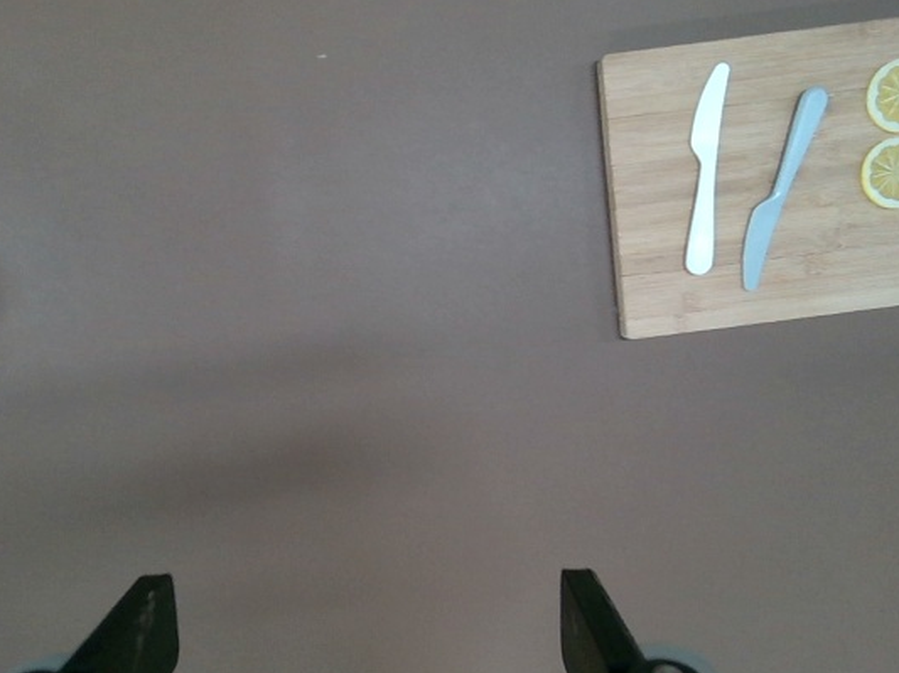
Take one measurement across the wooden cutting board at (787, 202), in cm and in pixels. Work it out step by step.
Physical size ≈ 23.6 cm
Endpoints: (767, 34), (802, 315)
Size in pixels = √((802 − 767)² + (315 − 34)²) = 283 px
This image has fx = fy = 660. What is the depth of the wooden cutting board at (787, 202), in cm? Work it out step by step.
Depth = focal length × physical size / size in pixels = 660 × 23.6 / 283 = 55.0 cm
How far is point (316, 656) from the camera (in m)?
0.607
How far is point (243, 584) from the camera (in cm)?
59.7
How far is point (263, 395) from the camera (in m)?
0.575
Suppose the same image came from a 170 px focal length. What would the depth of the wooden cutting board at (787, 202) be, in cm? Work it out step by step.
Depth = focal length × physical size / size in pixels = 170 × 23.6 / 283 = 14.2 cm
